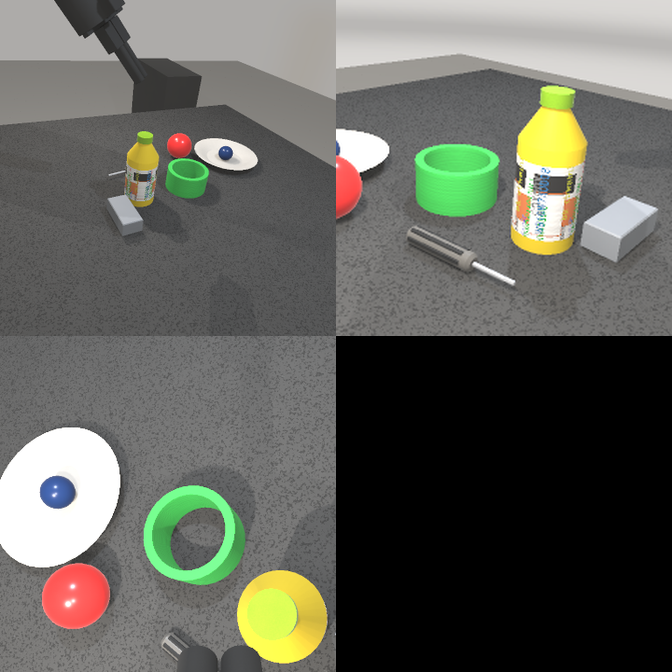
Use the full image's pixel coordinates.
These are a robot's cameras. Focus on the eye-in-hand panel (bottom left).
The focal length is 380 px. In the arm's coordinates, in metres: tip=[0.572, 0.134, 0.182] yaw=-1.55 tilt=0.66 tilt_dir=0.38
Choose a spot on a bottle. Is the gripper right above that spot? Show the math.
Bottle: pixel (282, 616)
Spot straight below the gripper: (272, 645)
Error right in the image ≈ 0.011 m
Error up in the image ≈ 0.018 m
Image right, in the arm's axes = (cos(yaw), sin(yaw)) = (cos(-1.55), sin(-1.55)) = (0.021, -1.000)
Image up, in the arm's axes = (-sin(yaw), cos(yaw)) = (1.000, 0.021)
Move = error right * image right + error up * image up = 0.011 * (0.021, -1.000) + 0.018 * (1.000, 0.021) = (0.018, -0.011) m
Target = tip + move = (0.572, 0.134) + (0.018, -0.011) = (0.590, 0.123) m
Length of the move = sqrt(0.018^2 + (-0.011)^2) = 0.021 m
Lined up (within 0.02 m)? 0.021 >= 0.02, so no
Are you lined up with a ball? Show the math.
Ball: pixel (76, 595)
Spot straight below the gripper: (272, 645)
Error right in the image ≈ -0.197 m
Error up in the image ≈ 0.041 m
Image right, in the arm's axes = (cos(yaw), sin(yaw)) = (cos(-1.55), sin(-1.55)) = (0.021, -1.000)
Image up, in the arm's axes = (-sin(yaw), cos(yaw)) = (1.000, 0.021)
Move = error right * image right + error up * image up = -0.197 * (0.021, -1.000) + 0.041 * (1.000, 0.021) = (0.037, 0.198) m
Target = tip + move = (0.572, 0.134) + (0.037, 0.198) = (0.609, 0.332) m
Length of the move = sqrt(0.037^2 + 0.198^2) = 0.201 m
Lined up (within 0.02 m)? 0.201 >= 0.02, so no
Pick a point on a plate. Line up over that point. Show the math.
Plate: pixel (70, 524)
Spot straight below the gripper: (272, 645)
Error right in the image ≈ -0.255 m
Error up in the image ≈ 0.131 m
Image right, in the arm's axes = (cos(yaw), sin(yaw)) = (cos(-1.55), sin(-1.55)) = (0.021, -1.000)
Image up, in the arm's axes = (-sin(yaw), cos(yaw)) = (1.000, 0.021)
Move = error right * image right + error up * image up = -0.255 * (0.021, -1.000) + 0.131 * (1.000, 0.021) = (0.126, 0.258) m
Target = tip + move = (0.572, 0.134) + (0.126, 0.258) = (0.698, 0.392) m
Length of the move = sqrt(0.126^2 + 0.258^2) = 0.287 m
Lined up already (within 0.02 m)? 0.287 >= 0.02, so no
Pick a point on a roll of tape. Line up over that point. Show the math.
Roll of tape: pixel (171, 517)
Spot straight below the gripper: (272, 645)
Error right in the image ≈ -0.117 m
Error up in the image ≈ 0.123 m
Image right, in the arm's axes = (cos(yaw), sin(yaw)) = (cos(-1.55), sin(-1.55)) = (0.021, -1.000)
Image up, in the arm's axes = (-sin(yaw), cos(yaw)) = (1.000, 0.021)
Move = error right * image right + error up * image up = -0.117 * (0.021, -1.000) + 0.123 * (1.000, 0.021) = (0.121, 0.120) m
Target = tip + move = (0.572, 0.134) + (0.121, 0.120) = (0.693, 0.254) m
Length of the move = sqrt(0.121^2 + 0.120^2) = 0.170 m
Lined up already (within 0.02 m)? 0.170 >= 0.02, so no
